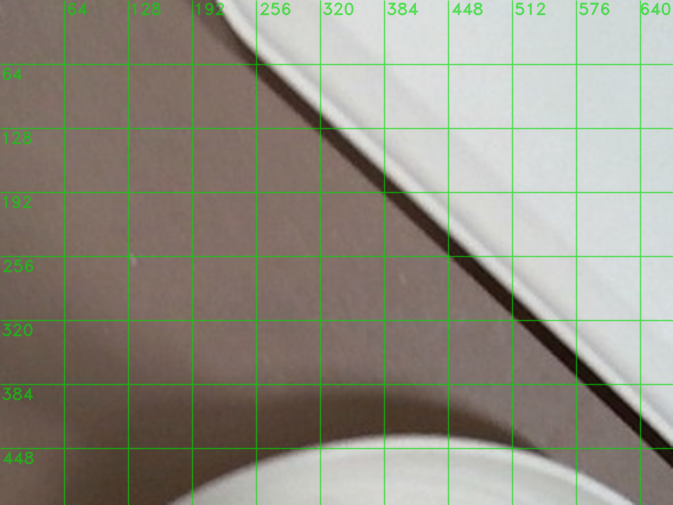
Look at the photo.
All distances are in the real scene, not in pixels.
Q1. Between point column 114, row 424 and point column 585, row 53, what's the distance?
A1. Around 0.142m

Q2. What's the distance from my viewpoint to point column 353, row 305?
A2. Around 0.219m

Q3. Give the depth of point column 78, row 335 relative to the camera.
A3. Around 0.205m

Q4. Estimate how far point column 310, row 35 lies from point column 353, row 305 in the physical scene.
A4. Around 0.064m

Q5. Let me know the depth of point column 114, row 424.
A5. Around 0.208m

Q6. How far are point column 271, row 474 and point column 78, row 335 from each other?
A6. Around 0.057m

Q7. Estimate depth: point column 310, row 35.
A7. Around 0.208m

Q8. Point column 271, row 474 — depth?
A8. Around 0.206m

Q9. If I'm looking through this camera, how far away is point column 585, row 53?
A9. Around 0.223m

